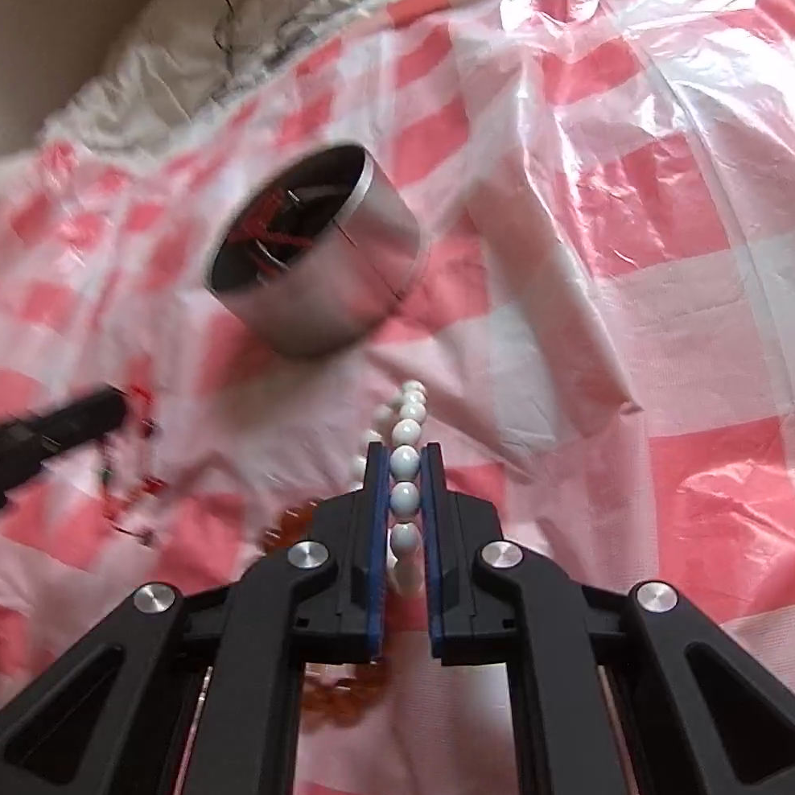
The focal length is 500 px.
Input: The tin — how wide is it in reality, in cm? Answer in JSON.
Output: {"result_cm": 8.8}
